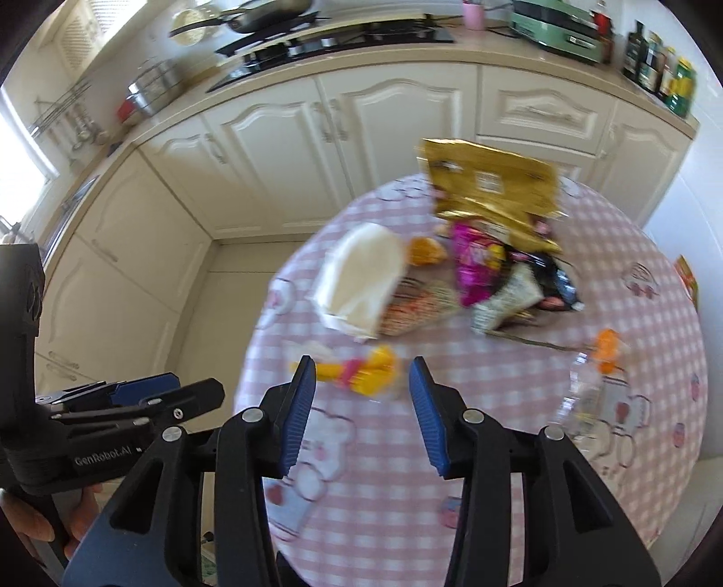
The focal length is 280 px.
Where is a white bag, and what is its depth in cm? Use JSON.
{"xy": [362, 279], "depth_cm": 22.5}
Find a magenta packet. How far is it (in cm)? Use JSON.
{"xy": [474, 262], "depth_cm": 22.7}
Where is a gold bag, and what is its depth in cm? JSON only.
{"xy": [492, 185], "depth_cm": 20.3}
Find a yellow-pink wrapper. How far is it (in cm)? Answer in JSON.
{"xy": [362, 372], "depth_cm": 19.9}
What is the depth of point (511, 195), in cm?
19.7
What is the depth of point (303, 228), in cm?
115.0
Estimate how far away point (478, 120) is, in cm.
58.4
